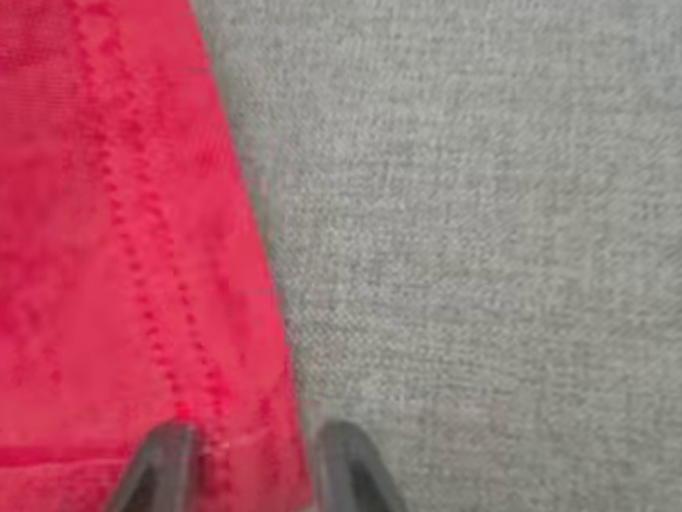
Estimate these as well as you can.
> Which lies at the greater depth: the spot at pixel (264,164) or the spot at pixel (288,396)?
the spot at pixel (264,164)
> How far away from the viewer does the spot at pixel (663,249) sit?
about 0.110m
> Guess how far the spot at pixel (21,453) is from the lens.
about 0.099m
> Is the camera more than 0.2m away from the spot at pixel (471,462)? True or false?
false
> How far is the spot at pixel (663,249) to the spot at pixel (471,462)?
about 0.036m
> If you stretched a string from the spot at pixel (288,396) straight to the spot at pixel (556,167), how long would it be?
about 0.047m
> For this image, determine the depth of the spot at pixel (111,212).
about 0.110m
